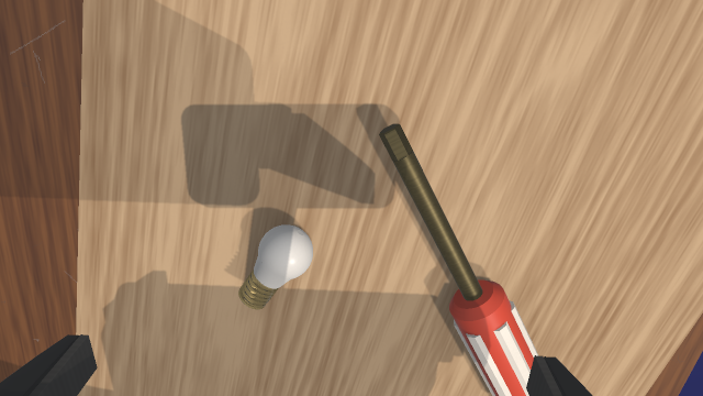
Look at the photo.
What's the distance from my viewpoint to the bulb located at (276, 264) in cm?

15.3 cm

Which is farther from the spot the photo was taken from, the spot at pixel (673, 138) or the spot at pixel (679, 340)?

the spot at pixel (679, 340)

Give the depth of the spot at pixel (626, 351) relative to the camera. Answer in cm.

18.9 cm

